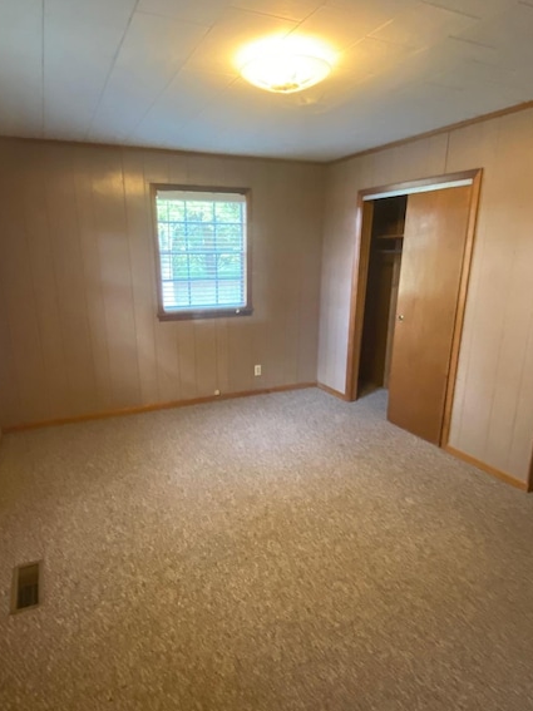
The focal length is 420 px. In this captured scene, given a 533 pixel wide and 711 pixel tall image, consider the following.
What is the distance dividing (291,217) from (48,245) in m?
2.27

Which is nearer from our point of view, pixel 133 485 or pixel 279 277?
pixel 133 485

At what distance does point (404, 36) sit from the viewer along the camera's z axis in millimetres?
1755

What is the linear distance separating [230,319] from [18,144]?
7.30 ft

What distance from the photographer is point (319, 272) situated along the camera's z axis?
14.7 feet

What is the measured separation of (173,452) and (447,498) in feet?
6.38

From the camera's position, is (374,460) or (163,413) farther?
(163,413)

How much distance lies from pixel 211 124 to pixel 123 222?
1.15 m

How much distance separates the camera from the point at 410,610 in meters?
1.81

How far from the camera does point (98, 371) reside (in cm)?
372

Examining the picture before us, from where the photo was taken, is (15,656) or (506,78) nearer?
(15,656)

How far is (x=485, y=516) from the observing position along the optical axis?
249cm

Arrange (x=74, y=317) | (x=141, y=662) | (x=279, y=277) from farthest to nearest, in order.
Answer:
(x=279, y=277) > (x=74, y=317) > (x=141, y=662)

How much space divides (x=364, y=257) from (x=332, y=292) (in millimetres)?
504

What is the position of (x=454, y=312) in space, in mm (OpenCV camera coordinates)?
(1360, -301, 3136)

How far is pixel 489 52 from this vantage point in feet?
6.23

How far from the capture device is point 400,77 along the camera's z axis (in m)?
2.15

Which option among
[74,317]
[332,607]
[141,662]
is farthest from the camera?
[74,317]

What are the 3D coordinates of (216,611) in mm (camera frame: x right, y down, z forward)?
(-226, 1123, 1760)

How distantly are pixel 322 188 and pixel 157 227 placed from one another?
1.76 meters

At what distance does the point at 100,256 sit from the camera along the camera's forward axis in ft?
11.6

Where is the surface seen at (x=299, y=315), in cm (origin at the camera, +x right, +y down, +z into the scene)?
(33, -42, 450)

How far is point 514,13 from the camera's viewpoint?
1.60 m
